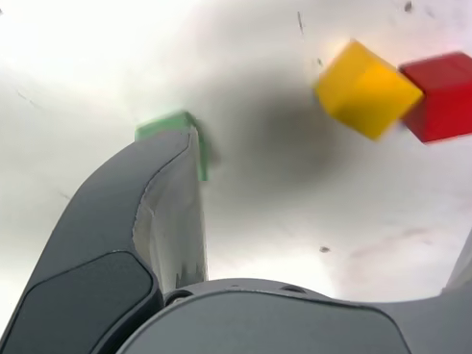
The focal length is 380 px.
What's the depth to the yellow cube at 361,90? Round it.

9 inches

To pick up the yellow cube at 361,90, how wide is it across? Round it.

2 inches

Give the depth of the small matte red cube at 458,86 relative to the camera. Round it.

9 inches

